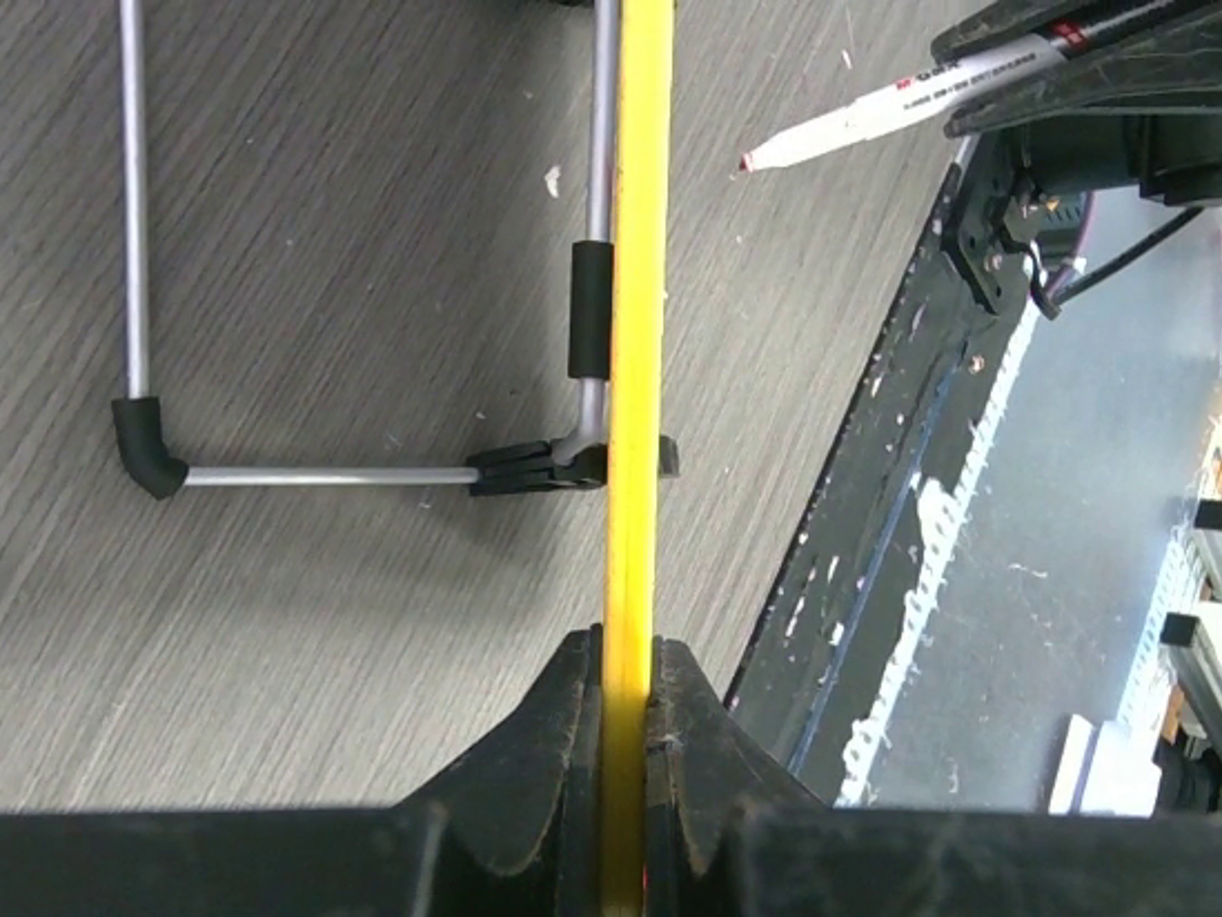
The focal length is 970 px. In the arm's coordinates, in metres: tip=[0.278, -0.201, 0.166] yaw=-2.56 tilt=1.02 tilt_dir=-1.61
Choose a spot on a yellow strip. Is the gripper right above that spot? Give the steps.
Yellow strip: at (657, 50)
Where the gripper would land: (236, 560)
Gap right in the image ≈ -0.021 m, ignoring height (the point only appears right of the landing spot because of the viewpoint)
Gap up in the image ≈ 0.075 m
Image right, in the arm's axes = (cos(yaw), sin(yaw)) = (cos(-2.56), sin(-2.56)) = (-0.836, -0.549)
Image up, in the arm's axes = (-sin(yaw), cos(yaw)) = (0.549, -0.836)
Move = gap right × image right + gap up × image up = -0.021 × (-0.836, -0.549) + 0.075 × (0.549, -0.836) = (0.059, -0.051) m
Target = tip + move = (0.278, -0.201) + (0.059, -0.051) = (0.337, -0.252) m
Distance to move = √(0.059² + (-0.051)²) = 0.078 m
Lined up (within 0.02 m)? 0.078 ≥ 0.02, so no
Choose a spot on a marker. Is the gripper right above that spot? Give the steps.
Marker: at (984, 72)
Where the gripper would land: (236, 560)
Gap right in the image ≈ 0.119 m
Gap up in the image ≈ 0.117 m
Image right, in the arm's axes = (cos(yaw), sin(yaw)) = (cos(-2.56), sin(-2.56)) = (-0.836, -0.549)
Image up, in the arm's axes = (-sin(yaw), cos(yaw)) = (0.549, -0.836)
Move = gap right × image right + gap up × image up = 0.119 × (-0.836, -0.549) + 0.117 × (0.549, -0.836) = (-0.035, -0.163) m
Target = tip + move = (0.278, -0.201) + (-0.035, -0.163) = (0.243, -0.364) m
Distance to move = √((-0.035)² + (-0.163)²) = 0.167 m
Lined up (within 0.02 m)? 0.167 ≥ 0.02, so no
